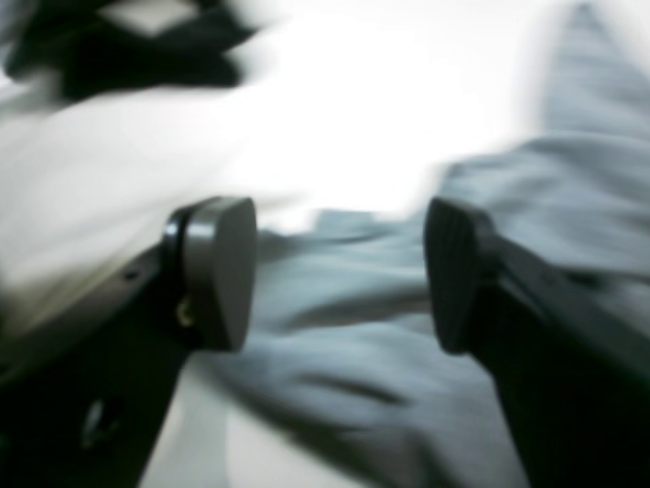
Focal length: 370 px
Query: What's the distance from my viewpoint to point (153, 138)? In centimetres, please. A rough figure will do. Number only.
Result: 35
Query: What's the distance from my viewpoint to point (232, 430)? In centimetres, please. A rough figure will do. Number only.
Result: 26
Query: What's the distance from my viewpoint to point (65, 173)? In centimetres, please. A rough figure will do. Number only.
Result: 35
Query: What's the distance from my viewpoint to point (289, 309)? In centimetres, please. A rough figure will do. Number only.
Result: 27
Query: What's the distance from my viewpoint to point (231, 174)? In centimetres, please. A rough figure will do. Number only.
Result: 33
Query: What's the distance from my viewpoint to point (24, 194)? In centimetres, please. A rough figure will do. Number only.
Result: 35
